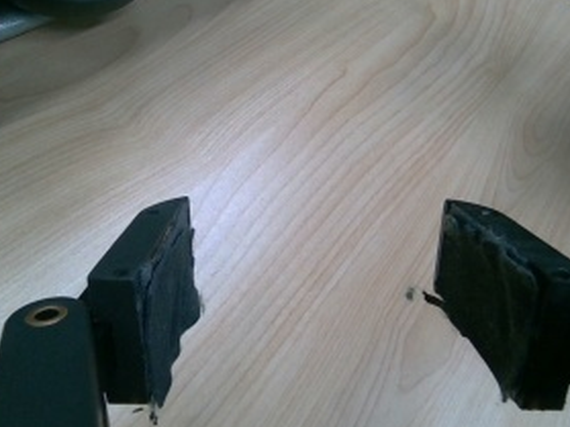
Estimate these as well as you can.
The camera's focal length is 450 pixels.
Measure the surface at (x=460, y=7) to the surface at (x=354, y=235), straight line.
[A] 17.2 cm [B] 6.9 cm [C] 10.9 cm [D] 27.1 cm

[D]

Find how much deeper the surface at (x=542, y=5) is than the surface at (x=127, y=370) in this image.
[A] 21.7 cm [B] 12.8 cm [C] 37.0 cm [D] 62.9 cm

[C]

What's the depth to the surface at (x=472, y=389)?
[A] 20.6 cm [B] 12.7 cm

[A]

